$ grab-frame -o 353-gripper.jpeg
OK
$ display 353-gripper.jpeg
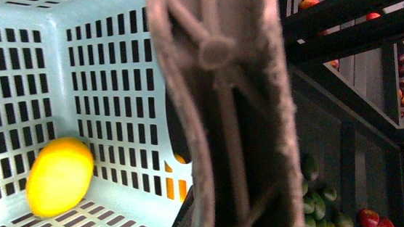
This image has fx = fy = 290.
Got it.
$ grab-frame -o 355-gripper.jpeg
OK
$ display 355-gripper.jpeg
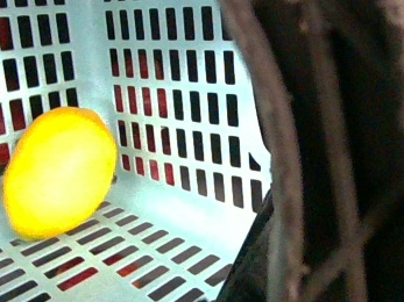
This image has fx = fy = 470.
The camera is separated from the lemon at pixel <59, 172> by twenty-eight centimetres.
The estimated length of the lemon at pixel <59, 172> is nine centimetres.
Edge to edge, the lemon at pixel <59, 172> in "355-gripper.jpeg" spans six centimetres.
